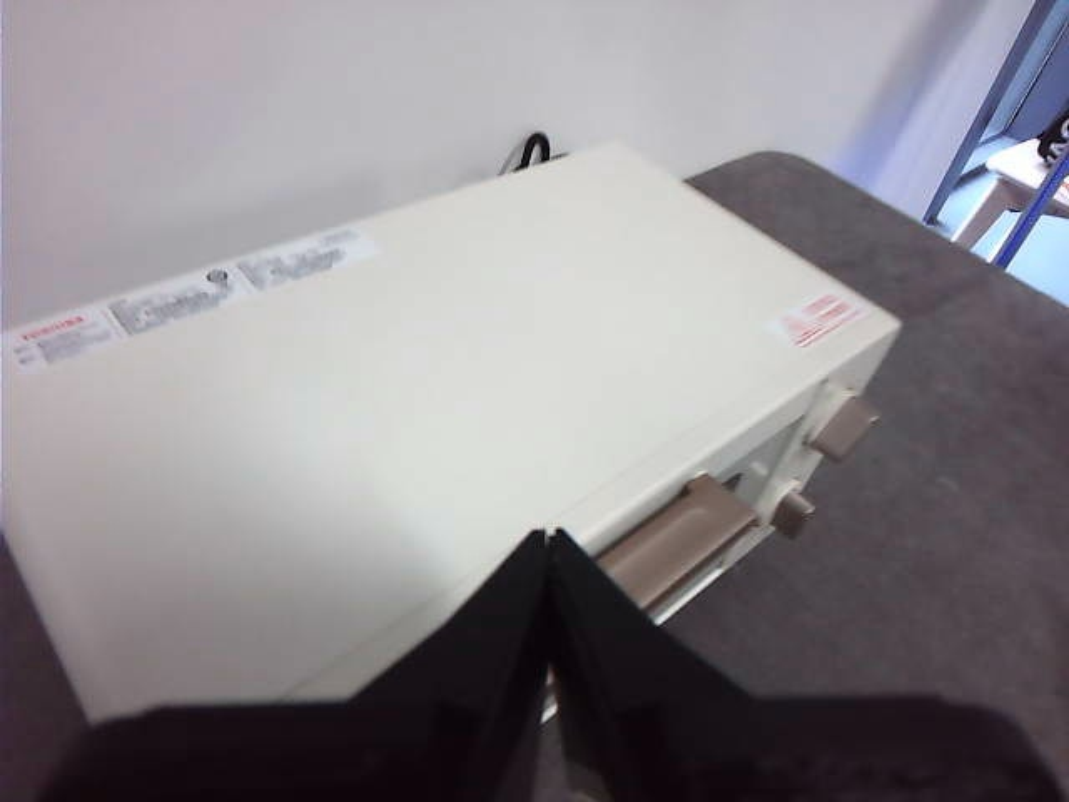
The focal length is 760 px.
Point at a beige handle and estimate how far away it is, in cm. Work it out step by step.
Position in the image: (655, 558)
Opposite edges: (656, 513), (699, 566)
Apparent span = √((699 - 656)² + (566 - 513)²) = 68 px
Real span ≈ 2.5 cm
Distance = focal length × real span / apparent span = 760 × 2.5 / 68 = 27.9 cm
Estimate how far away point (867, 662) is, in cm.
46.7
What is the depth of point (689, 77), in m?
0.765
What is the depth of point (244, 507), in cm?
25.1
